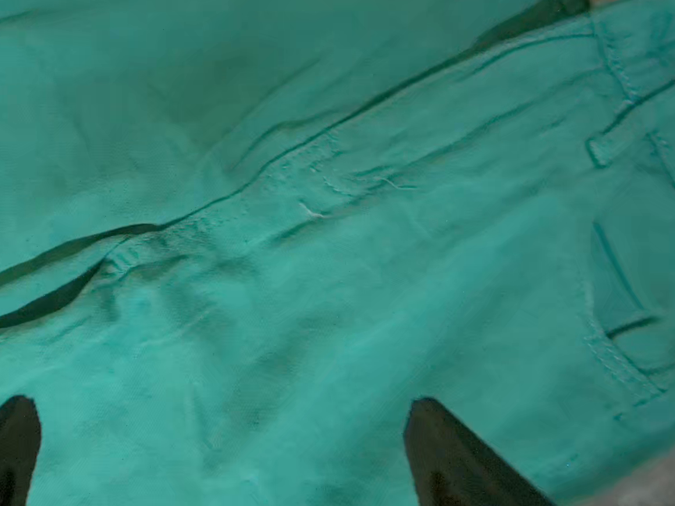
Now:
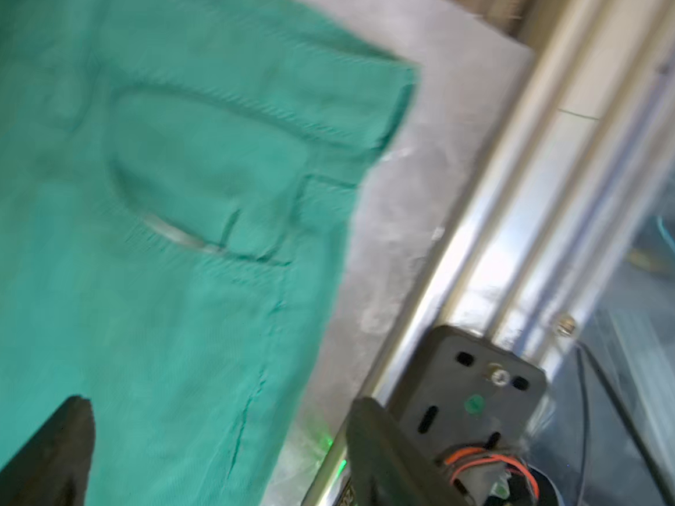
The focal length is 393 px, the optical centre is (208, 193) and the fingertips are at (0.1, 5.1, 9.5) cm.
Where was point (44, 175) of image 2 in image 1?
[554, 184]
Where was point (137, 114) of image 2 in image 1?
[643, 192]
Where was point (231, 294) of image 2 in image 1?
[598, 379]
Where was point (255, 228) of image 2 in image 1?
[657, 343]
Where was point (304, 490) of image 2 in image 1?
out of view
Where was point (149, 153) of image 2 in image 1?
[627, 223]
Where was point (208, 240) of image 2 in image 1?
[601, 321]
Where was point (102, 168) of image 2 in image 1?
[593, 211]
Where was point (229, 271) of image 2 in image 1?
[608, 359]
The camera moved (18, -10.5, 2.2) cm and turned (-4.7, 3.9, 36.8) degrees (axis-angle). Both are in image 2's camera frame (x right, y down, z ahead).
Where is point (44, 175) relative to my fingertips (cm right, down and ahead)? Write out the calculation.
Same point in image 1: (554, 184)
Lens distortion: small
With the camera's turn undone = (554, 184) rotated by (4.7, -3.9, -36.8) degrees = (438, -38)
Parallax in x = 438 - 44 = 394 px
Pixels from centre = 438 - 208 = 230 px
Depth = (focal length * move right - pixels from centre * move ahead) / parallax = (393 * 18 - 230 * 2.2) / 394 = (7074 - 506) / 394 = 6568 / 394 = 16.7 cm
Right of the camera = (x - centre x) * depth / focal length = (44 - 208) * 16.7 / 393 = -7.0 cm
Down from the camera = (y - centre y) * depth / focal length = (175 - 193) * 16.7 / 393 = -0.8 cm
From the fingertips = (right, down, depth) - fingertips = (-7.0, -0.8, 16.7) - (0.1, 5.1, 9.5) = (-7.1, -5.9, 7.2) cm
Between the fingers? no
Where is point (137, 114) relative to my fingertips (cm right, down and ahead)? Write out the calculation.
Same point in image 1: (643, 192)
Lens distortion: small
With the camera's turn undone = (643, 192) rotated by (4.7, -3.9, -36.8) degrees = (509, -81)
Parallax in x = 509 - 137 = 372 px
Pixels from centre = 509 - 208 = 301 px
Depth = (focal length * move right - pixels from centre * move ahead) / parallax = (393 * 18 - 301 * 2.2) / 372 = (7074 - 662.2) / 372 = 6411.8 / 372 = 17.2 cm
Right of the camera ~ -3.1 cm
Down from the camera ~ -3.2 cm
From the fingertips = (right, down, depth) - fingertips = (-3.1, -3.2, 17.2) - (0.1, 5.1, 9.5) = (-3.2, -8.3, 7.7) cm
Between the fingers? no
